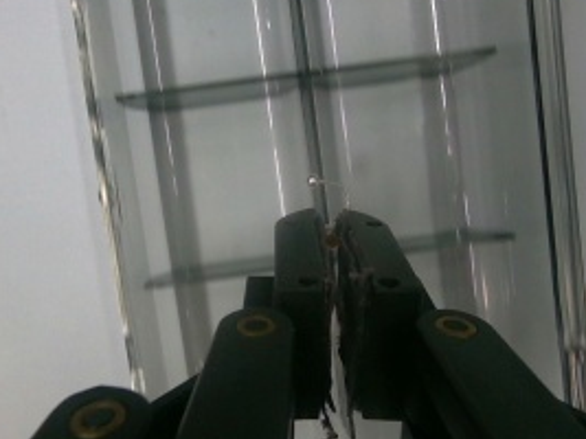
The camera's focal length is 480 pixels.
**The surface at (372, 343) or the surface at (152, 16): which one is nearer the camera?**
the surface at (372, 343)

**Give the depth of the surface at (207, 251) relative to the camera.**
approximately 6.8 inches

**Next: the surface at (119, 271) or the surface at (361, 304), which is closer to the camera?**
the surface at (361, 304)

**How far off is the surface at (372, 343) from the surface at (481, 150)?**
approximately 4.7 inches

